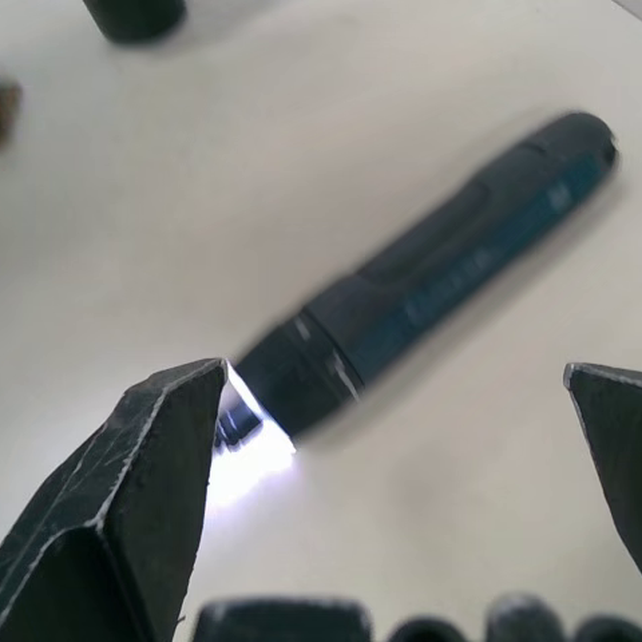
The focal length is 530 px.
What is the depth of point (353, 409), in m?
0.18
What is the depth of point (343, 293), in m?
0.17
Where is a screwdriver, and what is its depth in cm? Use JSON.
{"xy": [316, 361], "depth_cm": 16.5}
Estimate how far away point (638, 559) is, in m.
0.08
